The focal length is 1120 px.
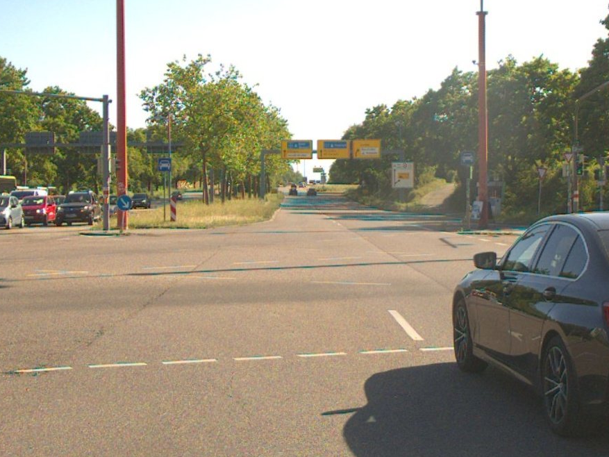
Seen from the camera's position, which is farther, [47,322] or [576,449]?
[47,322]

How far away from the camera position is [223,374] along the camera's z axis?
9.93 metres

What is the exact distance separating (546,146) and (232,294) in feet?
200

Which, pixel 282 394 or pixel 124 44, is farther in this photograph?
pixel 124 44

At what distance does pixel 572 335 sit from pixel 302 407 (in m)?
2.10

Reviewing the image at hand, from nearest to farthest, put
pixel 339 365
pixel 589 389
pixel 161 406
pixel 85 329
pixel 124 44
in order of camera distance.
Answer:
pixel 589 389 < pixel 161 406 < pixel 339 365 < pixel 85 329 < pixel 124 44

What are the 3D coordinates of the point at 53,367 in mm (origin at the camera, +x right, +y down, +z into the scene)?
(-2302, 1215, 10301)

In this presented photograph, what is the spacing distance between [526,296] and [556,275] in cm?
57

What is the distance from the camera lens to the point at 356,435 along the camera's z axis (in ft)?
24.5

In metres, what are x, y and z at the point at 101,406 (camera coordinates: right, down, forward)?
(-1.53, 1.28, 8.48)

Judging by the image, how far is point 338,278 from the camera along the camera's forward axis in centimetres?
2101

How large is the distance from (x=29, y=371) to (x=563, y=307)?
498 centimetres

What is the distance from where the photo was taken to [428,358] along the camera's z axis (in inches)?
437

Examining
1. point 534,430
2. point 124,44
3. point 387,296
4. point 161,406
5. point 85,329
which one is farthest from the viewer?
point 124,44

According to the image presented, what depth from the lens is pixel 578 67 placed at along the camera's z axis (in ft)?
244

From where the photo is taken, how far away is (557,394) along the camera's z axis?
28.6 feet

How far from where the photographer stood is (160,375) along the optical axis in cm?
991

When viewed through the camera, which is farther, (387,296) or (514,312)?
(387,296)

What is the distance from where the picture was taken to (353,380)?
972 centimetres

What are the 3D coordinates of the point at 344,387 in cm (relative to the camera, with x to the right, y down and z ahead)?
(33, 127, 939)

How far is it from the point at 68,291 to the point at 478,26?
40310 mm

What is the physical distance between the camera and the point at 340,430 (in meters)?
7.61

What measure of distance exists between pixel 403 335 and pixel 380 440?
5383mm
